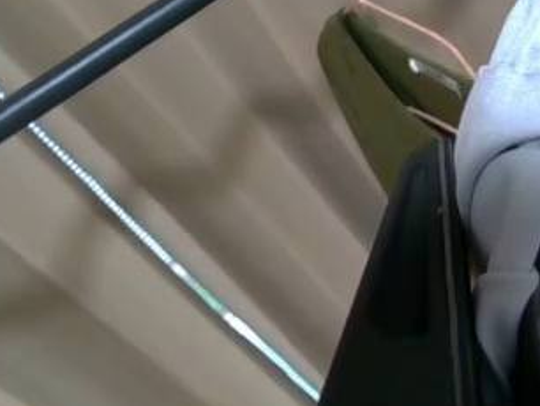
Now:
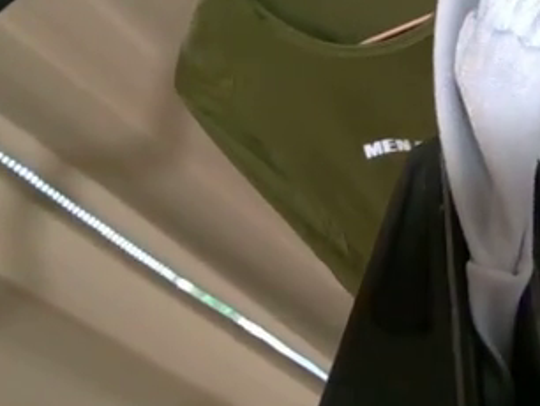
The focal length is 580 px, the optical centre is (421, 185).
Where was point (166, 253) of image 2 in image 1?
[207, 275]
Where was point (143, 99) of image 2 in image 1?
[213, 129]
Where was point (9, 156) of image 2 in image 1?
[87, 172]
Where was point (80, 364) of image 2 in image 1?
[108, 372]
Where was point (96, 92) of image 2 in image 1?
[172, 119]
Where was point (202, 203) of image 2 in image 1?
[247, 232]
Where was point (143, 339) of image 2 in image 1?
[170, 355]
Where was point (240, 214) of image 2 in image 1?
[281, 246]
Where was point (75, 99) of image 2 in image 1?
[152, 123]
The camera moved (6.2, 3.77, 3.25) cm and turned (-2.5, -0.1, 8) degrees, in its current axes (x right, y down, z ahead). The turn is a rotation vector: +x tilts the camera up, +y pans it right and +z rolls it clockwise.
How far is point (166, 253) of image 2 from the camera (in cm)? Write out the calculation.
Match in image 1: (207, 275)
Lens distortion: small
With the camera's turn undone = (207, 275) rotated by (2.5, 0.1, -8) degrees = (222, 278)
Disparity in x = 222 - 166 = 56 px
Pixels from centre = 222 - 421 = -199 px
Depth = (focal length * move right - pixels from centre * move ahead) / disparity = (580 * 6.2 - (-199) * 3.25) / 56 = (3596 - (-646.75)) / 56 = 4242.75 / 56 = 75.8 cm
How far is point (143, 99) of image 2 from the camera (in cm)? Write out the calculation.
Match in image 1: (213, 129)
Lens distortion: small
With the camera's turn undone = (213, 129) rotated by (2.5, 0.1, -8) degrees = (206, 133)
Disparity in x = 206 - 143 = 63 px
Pixels from centre = 206 - 421 = -215 px
Depth = (focal length * move right - pixels from centre * move ahead) / disparity = (580 * 6.2 - (-215) * 3.25) / 63 = (3596 - (-698.75)) / 63 = 4294.75 / 63 = 68.2 cm
